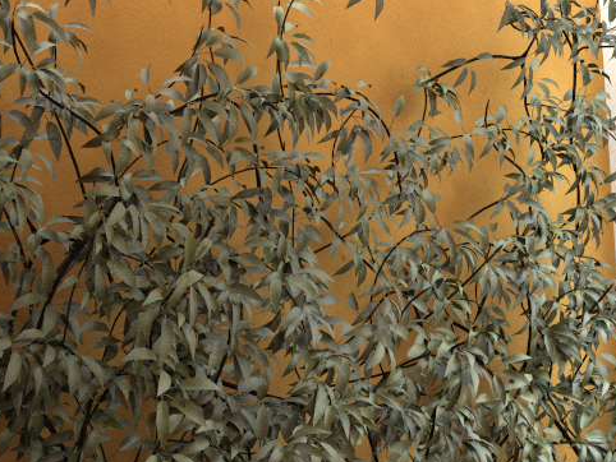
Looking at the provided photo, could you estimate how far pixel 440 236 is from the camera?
8.31 ft

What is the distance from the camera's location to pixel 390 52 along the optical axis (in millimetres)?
3192

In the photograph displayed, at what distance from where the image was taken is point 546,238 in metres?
3.14

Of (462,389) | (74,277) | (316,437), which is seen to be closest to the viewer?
(74,277)

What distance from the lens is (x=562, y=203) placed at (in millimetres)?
3607

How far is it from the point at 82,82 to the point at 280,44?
46 cm

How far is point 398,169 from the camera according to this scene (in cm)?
279

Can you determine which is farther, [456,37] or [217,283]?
[456,37]

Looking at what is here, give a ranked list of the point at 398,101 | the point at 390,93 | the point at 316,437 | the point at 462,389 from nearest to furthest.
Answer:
1. the point at 316,437
2. the point at 462,389
3. the point at 398,101
4. the point at 390,93

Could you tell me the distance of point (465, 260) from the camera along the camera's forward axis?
331 centimetres

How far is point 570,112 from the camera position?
3.23 meters

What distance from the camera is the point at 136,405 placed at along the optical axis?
2288mm

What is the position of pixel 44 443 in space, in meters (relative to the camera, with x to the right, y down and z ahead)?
(-0.53, 0.43, 2.27)

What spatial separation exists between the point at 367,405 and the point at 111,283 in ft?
1.93

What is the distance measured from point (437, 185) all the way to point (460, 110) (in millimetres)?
275

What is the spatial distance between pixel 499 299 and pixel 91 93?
4.01 feet

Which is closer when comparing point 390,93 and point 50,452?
point 50,452

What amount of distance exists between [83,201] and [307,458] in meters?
0.69

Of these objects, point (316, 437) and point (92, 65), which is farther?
point (92, 65)

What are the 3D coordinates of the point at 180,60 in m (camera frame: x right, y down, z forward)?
(-0.31, -0.41, 2.76)

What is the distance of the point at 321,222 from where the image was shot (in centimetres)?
299

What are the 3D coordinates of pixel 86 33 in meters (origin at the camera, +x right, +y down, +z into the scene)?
(-0.50, -0.45, 2.60)

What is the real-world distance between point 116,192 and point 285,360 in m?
0.81
